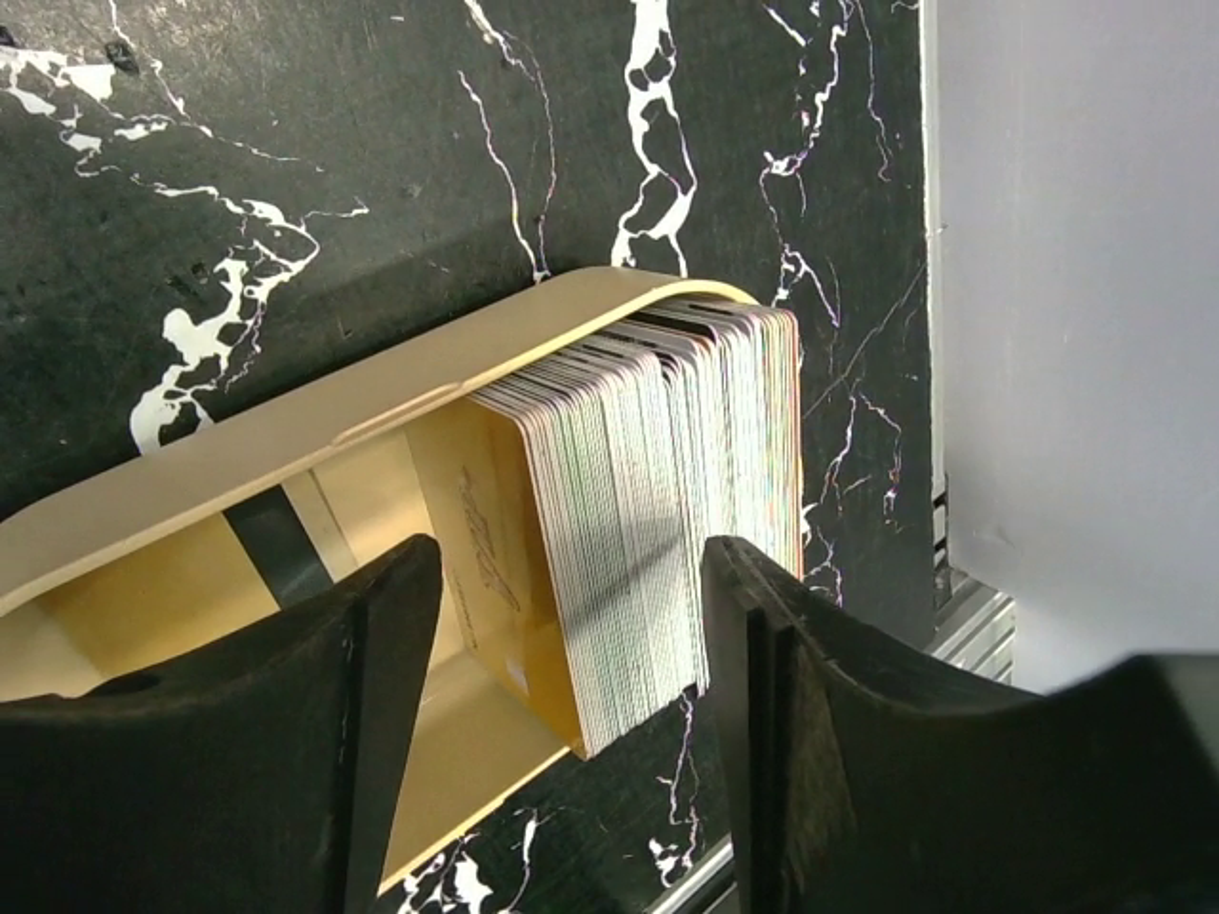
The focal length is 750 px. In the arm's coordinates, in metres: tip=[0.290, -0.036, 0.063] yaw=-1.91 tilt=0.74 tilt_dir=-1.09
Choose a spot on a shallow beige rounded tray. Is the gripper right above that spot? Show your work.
Shallow beige rounded tray: at (86, 619)
Going straight down, the gripper lands at: (570, 548)
Error right in the picture ≈ -0.083 m
Error up in the picture ≈ -0.013 m
Picture right, in the arm's axes = (cos(yaw), sin(yaw)) = (cos(-1.91), sin(-1.91)) = (-0.333, -0.943)
Picture up, in the arm's axes = (-sin(yaw), cos(yaw)) = (0.943, -0.333)
Move = error right × picture right + error up × picture up = -0.083 × (-0.333, -0.943) + (-0.013) × (0.943, -0.333) = (0.015, 0.083) m
Goal = tip + move = (0.290, -0.036) + (0.015, 0.083) = (0.305, 0.047) m
Length of the move = √(0.015² + 0.083²) = 0.084 m
Lined up (within 0.02 m)? 0.084 ≥ 0.02, so no
